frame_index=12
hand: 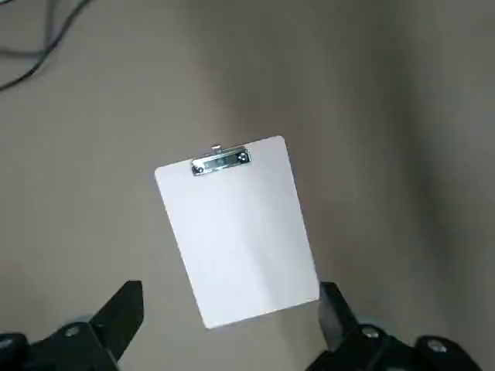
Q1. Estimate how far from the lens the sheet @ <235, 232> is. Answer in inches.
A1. 20.7

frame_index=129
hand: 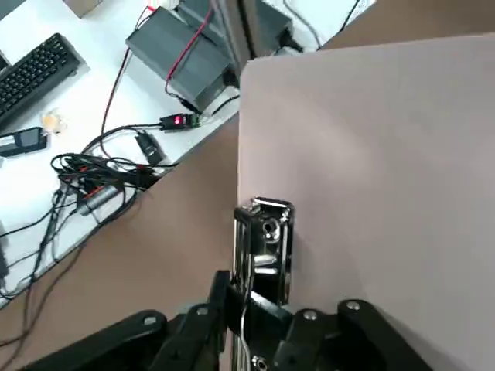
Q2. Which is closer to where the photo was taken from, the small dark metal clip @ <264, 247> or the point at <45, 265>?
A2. small dark metal clip @ <264, 247>

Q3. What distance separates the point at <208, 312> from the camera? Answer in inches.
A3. 4.3

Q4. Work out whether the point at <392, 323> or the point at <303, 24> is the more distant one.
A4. point at <303, 24>

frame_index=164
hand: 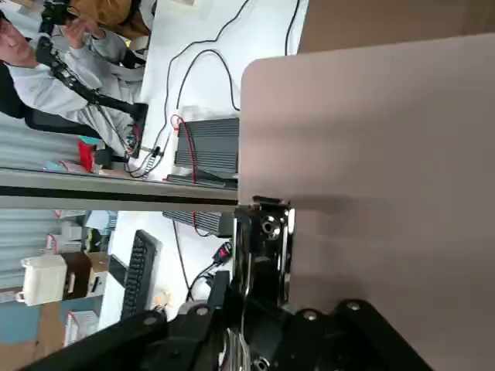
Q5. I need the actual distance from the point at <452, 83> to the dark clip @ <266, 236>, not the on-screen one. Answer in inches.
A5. 3.2

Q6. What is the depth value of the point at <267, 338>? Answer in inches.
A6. 3.4

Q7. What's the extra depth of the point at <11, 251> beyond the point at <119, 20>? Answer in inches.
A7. 55.1

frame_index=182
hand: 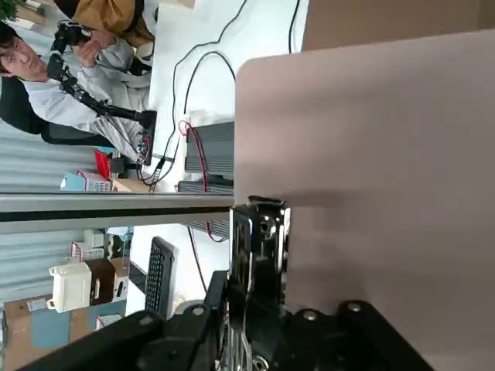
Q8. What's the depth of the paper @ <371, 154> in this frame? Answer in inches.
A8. 4.2

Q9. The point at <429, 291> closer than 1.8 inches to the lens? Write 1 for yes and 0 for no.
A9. 0

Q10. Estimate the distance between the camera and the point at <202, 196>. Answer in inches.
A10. 18.3

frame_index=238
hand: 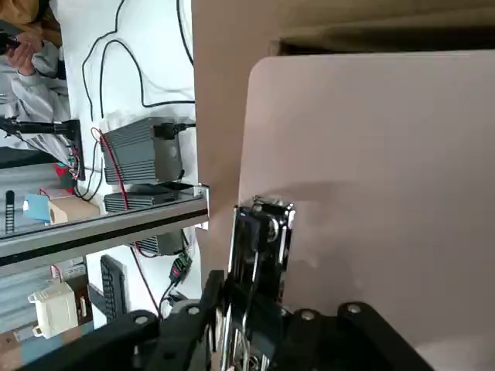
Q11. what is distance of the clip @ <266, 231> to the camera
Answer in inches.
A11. 4.9

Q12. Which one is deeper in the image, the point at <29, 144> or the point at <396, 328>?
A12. point at <29, 144>

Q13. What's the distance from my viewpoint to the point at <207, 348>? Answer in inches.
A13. 4.4

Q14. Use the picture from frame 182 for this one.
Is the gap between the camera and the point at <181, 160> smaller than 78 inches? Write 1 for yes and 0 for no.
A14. 1

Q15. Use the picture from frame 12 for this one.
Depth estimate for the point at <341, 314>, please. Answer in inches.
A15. 4.3

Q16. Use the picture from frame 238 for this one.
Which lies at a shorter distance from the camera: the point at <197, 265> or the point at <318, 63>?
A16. point at <318, 63>

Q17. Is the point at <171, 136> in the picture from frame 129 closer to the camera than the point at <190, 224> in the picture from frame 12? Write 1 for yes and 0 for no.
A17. 0

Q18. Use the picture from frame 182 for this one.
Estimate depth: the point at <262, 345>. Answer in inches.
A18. 3.2

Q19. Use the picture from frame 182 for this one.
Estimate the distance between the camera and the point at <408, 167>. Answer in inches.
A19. 4.1

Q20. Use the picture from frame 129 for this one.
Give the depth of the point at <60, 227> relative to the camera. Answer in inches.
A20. 25.7

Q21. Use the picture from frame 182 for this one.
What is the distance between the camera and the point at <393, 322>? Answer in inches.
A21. 4.4

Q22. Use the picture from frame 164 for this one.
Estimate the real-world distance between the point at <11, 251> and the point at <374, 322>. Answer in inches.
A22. 141.1

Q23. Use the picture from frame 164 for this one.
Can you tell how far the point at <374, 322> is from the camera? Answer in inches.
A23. 3.6

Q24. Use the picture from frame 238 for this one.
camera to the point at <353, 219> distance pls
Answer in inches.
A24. 4.9

